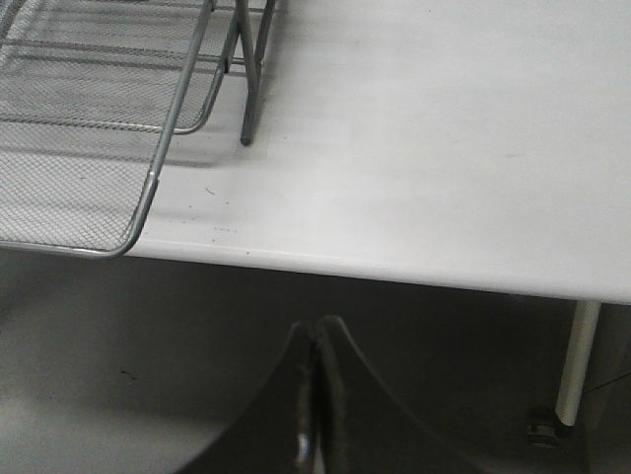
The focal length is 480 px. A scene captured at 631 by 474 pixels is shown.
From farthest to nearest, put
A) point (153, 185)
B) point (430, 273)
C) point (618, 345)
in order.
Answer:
1. point (618, 345)
2. point (430, 273)
3. point (153, 185)

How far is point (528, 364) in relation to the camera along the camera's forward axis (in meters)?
0.983

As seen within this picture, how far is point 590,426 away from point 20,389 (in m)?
1.153

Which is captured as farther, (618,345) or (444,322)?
(444,322)

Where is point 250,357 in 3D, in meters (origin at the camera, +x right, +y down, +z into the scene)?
(-0.133, 0.286, 1.052)

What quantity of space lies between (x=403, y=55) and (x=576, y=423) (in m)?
0.796

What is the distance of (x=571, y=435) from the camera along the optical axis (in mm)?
920

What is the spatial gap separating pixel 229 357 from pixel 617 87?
33.88 inches

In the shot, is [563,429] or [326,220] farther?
[563,429]

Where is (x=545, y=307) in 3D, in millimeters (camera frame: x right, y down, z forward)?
(487, 171, 1022)

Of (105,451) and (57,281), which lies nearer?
(105,451)

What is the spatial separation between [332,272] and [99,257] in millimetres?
179

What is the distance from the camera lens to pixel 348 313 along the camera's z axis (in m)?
1.025

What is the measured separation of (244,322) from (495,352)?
53.7 centimetres

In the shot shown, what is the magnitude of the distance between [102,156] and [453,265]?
0.329m

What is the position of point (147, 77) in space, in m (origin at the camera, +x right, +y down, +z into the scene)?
(-0.166, -0.149, 0.491)

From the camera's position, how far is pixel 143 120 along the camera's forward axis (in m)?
0.465

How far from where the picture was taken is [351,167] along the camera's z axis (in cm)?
43.9

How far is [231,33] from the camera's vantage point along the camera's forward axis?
417 mm

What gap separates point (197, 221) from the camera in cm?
41.7

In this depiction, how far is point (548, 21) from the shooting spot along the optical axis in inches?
20.48

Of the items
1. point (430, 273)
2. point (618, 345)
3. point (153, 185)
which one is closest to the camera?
point (153, 185)

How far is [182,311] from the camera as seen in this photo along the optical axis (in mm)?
1108
